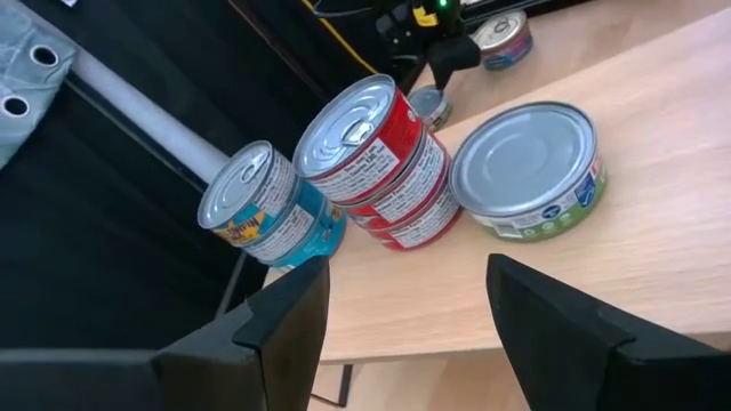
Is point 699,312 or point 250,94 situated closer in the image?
point 699,312

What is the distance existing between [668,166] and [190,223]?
137.7cm

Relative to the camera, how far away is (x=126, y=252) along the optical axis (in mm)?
1182

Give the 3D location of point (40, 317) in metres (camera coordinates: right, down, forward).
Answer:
(-0.933, 0.310, 1.041)

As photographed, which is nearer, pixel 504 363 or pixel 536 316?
pixel 536 316

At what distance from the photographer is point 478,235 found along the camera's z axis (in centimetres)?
24.8

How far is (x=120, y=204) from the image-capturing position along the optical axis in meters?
1.165

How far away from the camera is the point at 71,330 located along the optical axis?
3.573ft

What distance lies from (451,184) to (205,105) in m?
1.272

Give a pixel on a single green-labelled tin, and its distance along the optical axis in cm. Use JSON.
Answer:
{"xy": [528, 171], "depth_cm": 21.0}

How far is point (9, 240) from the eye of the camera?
0.991 m

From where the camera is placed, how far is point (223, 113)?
134.5 centimetres

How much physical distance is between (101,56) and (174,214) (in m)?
0.519

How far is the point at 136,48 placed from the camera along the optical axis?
3.804 feet

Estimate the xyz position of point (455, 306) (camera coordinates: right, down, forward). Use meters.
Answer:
(0.054, 0.061, 0.229)

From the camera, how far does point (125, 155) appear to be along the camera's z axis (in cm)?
116.5

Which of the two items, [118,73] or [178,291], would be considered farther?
[178,291]

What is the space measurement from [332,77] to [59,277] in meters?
1.489
